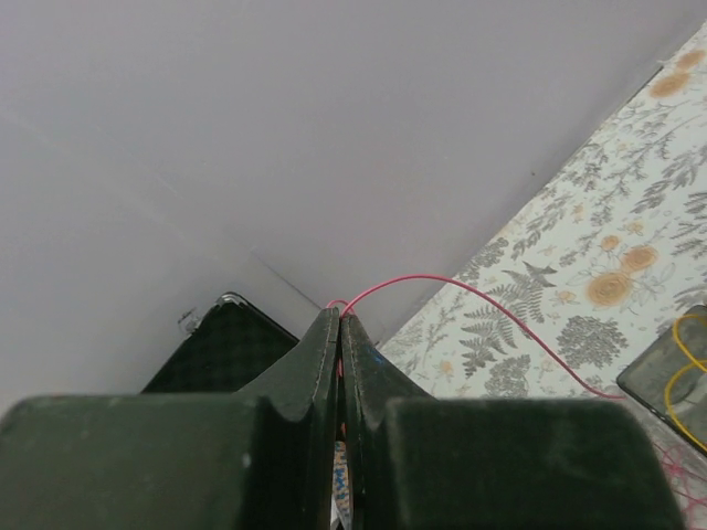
Query: I need to know which of the spot at pixel column 387, row 331 and the spot at pixel column 82, row 48 is farther from the camera.
A: the spot at pixel column 387, row 331
B: the spot at pixel column 82, row 48
Result: A
Query: please estimate depth for the spot at pixel column 132, row 363
A: 35.0 cm
B: 52.5 cm
C: 78.9 cm
D: 23.3 cm
Result: B
Query: Need to know if the spot at pixel column 24, row 145 is further from the camera than the spot at pixel column 641, row 421.
A: Yes
B: No
Result: A
Query: Let me know the depth of the spot at pixel column 470, row 199.
A: 57.0 cm
B: 88.5 cm
Result: A
